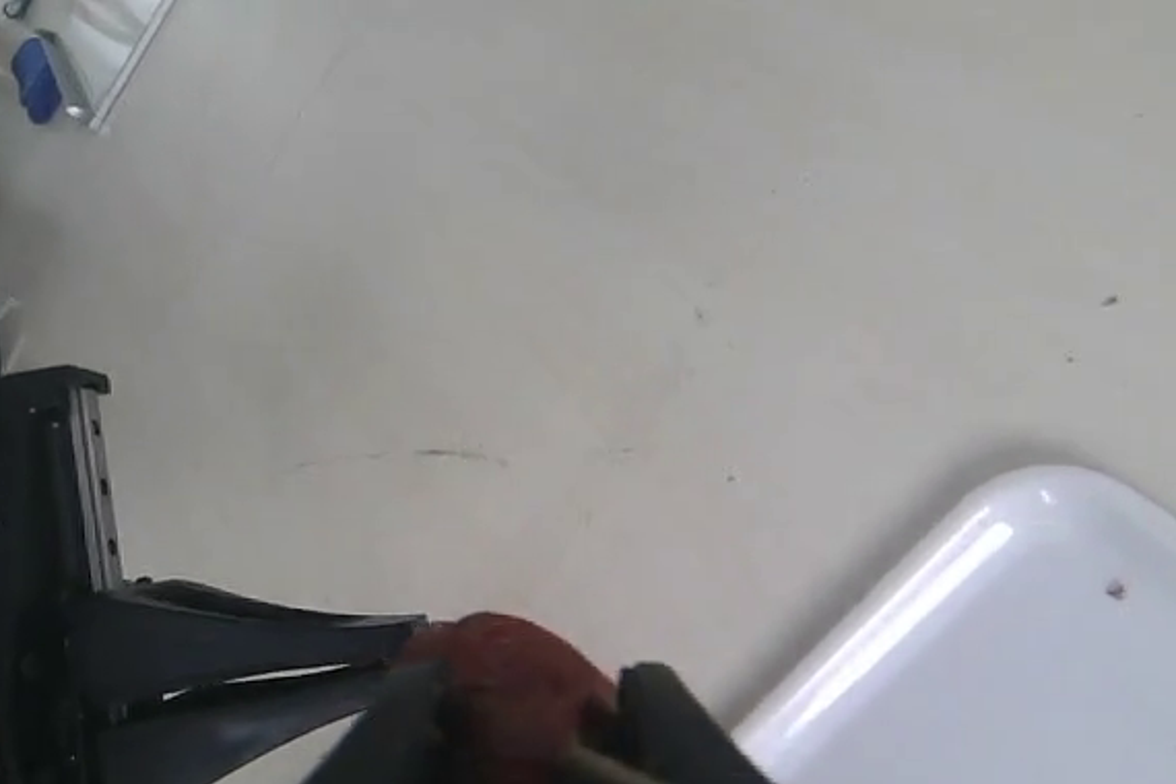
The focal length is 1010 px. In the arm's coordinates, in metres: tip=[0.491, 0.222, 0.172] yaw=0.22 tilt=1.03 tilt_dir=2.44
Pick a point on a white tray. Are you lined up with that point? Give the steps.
White tray: pixel (989, 731)
Spot straight below the gripper: (542, 739)
Error right in the image ≈ -0.020 m, after correcting for the viewing angle (in raw pixels, the point is right of the landing spot)
Error up in the image ≈ 0.023 m
Image right, in the arm's axes = (cos(yaw), sin(yaw)) = (cos(0.22), sin(0.22)) = (0.976, 0.218)
Image up, in the arm's axes = (-sin(yaw), cos(yaw)) = (-0.218, 0.976)
Move = error right * image right + error up * image up = -0.020 * (0.976, 0.218) + 0.023 * (-0.218, 0.976) = (-0.025, 0.018) m
Target = tip + move = (0.491, 0.222) + (-0.025, 0.018) = (0.466, 0.240) m
Distance to move = sqrt((-0.025)^2 + 0.018^2) = 0.031 m
Lined up (within 0.02 m)? 0.031 >= 0.02, so no
